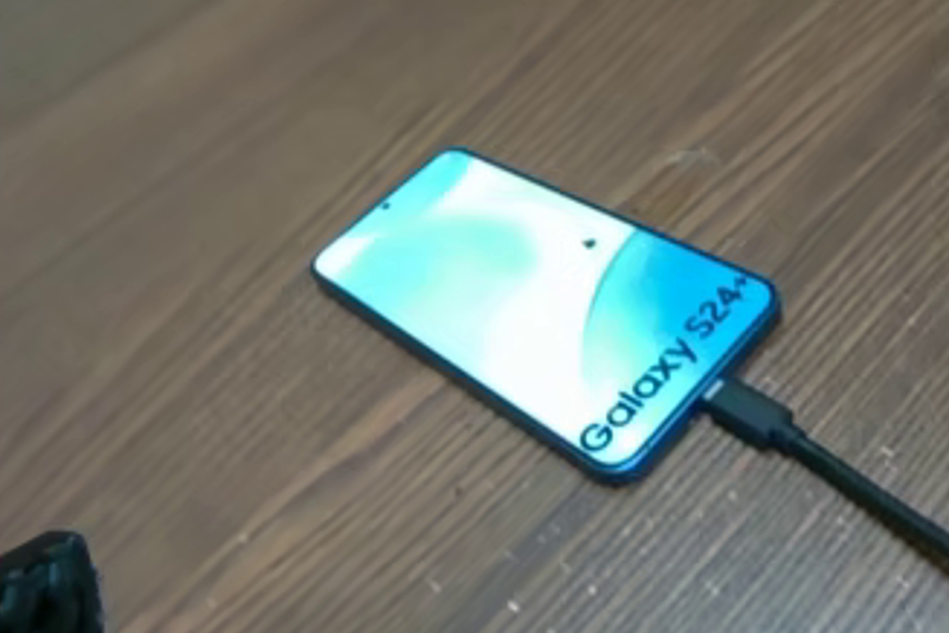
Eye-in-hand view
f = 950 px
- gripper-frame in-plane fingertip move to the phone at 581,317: Right 0.006 m, down 0.068 m.
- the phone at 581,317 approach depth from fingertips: 0.171 m.
